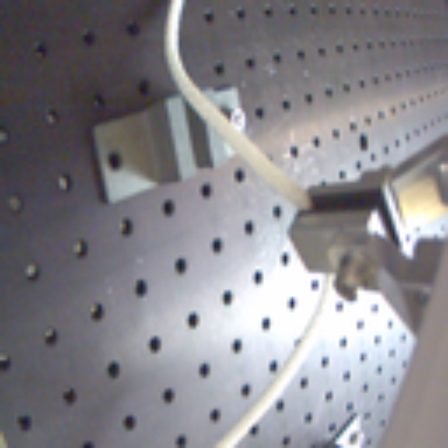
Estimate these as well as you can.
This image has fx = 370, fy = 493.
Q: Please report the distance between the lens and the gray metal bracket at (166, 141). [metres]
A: 0.166
